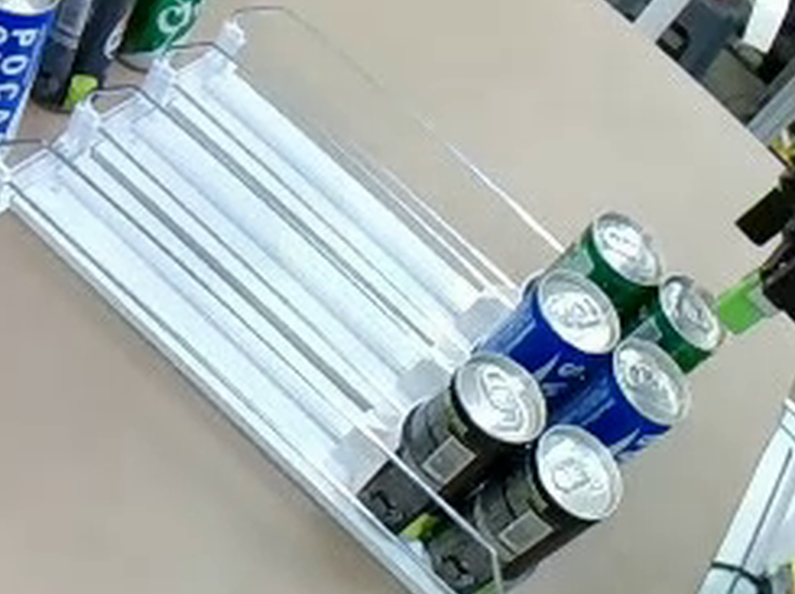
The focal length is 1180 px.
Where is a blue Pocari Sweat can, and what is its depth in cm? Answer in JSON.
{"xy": [556, 335], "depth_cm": 59.1}
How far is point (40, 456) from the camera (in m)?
0.606
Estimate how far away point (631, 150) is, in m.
0.943
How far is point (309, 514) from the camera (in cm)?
65.0
